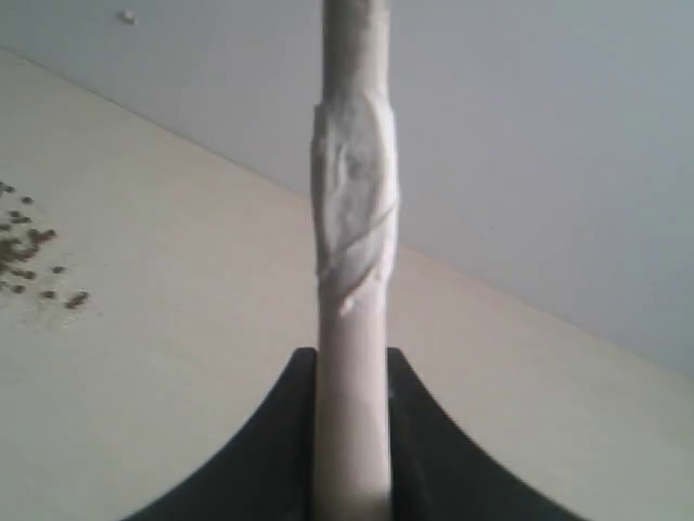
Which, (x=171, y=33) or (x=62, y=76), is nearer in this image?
(x=171, y=33)

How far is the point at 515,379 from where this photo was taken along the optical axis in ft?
1.981

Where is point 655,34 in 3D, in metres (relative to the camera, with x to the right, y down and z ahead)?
(0.310, -0.206, 0.539)

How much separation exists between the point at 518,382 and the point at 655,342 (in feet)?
0.736

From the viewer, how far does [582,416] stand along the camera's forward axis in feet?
1.953

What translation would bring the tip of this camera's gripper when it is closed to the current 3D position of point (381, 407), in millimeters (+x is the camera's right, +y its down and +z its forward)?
(6, -6, -38)

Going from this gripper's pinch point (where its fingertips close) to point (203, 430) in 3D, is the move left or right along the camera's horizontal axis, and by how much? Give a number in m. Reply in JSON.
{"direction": "left", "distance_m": 0.111}

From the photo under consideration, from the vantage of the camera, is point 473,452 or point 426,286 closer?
point 473,452

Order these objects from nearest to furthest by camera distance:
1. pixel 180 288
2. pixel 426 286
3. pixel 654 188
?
pixel 180 288, pixel 654 188, pixel 426 286

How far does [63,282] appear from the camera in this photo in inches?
19.18

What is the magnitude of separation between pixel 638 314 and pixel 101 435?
622mm

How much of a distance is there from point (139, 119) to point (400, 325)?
488 mm

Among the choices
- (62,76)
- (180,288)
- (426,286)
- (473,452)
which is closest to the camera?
(473,452)

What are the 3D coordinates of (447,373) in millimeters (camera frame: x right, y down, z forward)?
(109, 143, 572)

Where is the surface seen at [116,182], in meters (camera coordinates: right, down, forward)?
(-0.273, -0.068, 0.641)

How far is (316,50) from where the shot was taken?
0.664 meters

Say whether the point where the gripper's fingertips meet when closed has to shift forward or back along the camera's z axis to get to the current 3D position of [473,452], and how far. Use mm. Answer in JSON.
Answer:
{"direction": "back", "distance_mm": 42}

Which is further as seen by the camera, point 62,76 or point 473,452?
point 62,76

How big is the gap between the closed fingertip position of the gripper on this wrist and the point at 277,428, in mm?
38

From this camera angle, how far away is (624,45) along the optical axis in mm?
551

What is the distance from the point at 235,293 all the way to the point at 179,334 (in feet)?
0.278

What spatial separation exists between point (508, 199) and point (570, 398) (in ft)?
0.800

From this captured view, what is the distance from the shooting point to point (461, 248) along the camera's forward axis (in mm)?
722

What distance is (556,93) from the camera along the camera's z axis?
59.4 cm

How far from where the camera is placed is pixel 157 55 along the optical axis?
746 mm

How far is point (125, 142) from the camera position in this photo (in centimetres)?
72.1

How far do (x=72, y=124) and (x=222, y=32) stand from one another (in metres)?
0.234
